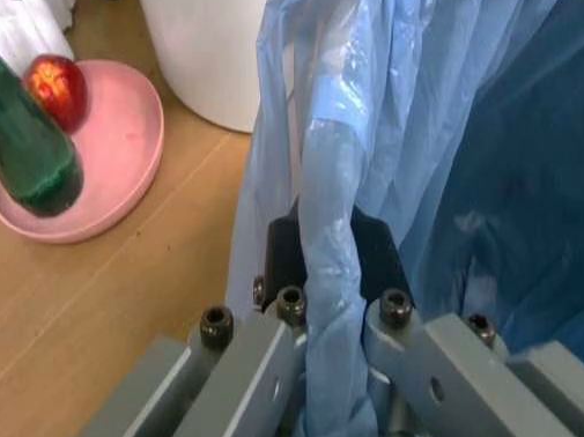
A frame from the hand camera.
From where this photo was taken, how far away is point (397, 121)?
~137 millimetres.
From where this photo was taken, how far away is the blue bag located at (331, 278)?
~91 millimetres.
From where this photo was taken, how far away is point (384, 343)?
~90 millimetres.
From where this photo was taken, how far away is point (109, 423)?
~70 millimetres.
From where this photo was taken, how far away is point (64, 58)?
~459 millimetres.
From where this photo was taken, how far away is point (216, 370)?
~76 millimetres.
